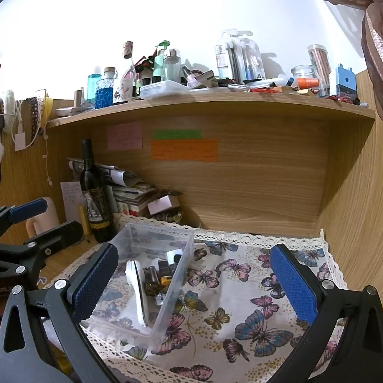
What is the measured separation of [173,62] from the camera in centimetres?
34.6

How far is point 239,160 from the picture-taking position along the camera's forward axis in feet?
1.569

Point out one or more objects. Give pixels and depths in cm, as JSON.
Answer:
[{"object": "butterfly cloth", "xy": [242, 309], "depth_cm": 26.0}]

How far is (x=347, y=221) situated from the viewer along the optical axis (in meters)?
0.274

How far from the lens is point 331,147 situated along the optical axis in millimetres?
365

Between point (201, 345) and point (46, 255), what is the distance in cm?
24.3

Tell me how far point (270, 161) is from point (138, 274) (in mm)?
415

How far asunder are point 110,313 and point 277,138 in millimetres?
540

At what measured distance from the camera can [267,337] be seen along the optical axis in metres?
0.197

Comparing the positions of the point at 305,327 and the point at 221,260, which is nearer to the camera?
the point at 305,327

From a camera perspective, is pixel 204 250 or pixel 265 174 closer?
pixel 204 250

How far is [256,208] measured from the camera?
0.502m

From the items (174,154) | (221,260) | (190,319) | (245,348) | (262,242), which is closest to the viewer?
(245,348)

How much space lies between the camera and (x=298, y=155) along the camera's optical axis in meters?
0.420

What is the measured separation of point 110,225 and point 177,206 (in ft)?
0.673

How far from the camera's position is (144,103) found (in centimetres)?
28.3

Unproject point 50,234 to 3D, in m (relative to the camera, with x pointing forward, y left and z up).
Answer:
(0.099, 0.100, -0.029)

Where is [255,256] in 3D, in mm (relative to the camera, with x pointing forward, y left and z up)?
(394, -152, -153)
